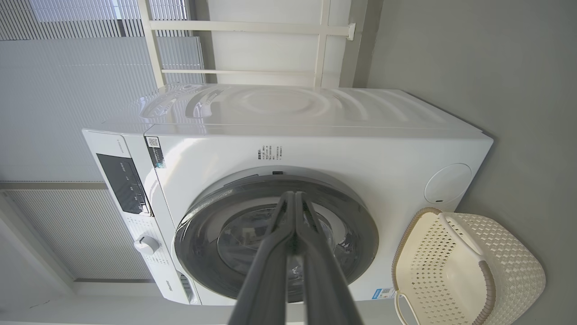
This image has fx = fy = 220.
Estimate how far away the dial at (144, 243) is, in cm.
54.5
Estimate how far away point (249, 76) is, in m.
0.968
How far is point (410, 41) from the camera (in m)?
0.659
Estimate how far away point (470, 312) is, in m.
0.476
